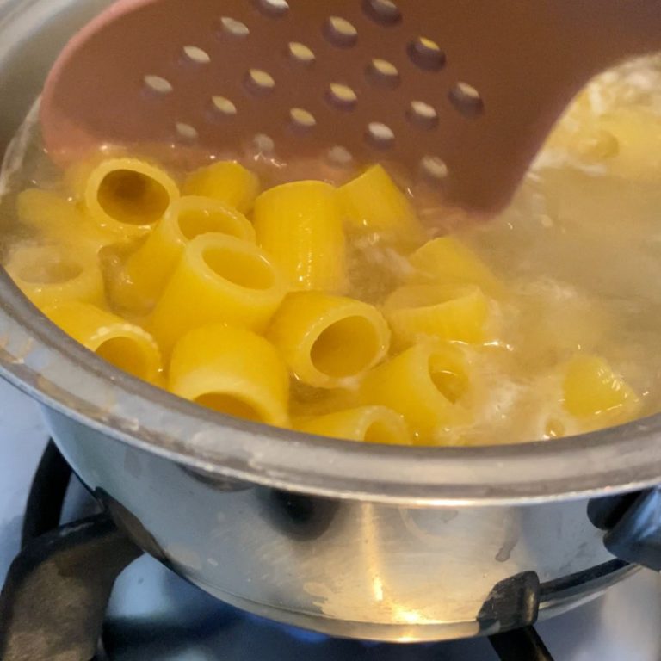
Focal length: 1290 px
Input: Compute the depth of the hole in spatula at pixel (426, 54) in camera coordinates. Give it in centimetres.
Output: 31.8 centimeters
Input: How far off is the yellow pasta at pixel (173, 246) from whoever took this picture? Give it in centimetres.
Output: 29.8 centimeters
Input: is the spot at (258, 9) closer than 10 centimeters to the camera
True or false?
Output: False
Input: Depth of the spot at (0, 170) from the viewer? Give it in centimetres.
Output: 31.8 centimeters
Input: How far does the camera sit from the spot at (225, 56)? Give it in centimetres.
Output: 32.1 centimeters
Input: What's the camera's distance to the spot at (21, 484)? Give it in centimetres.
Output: 33.0 centimeters
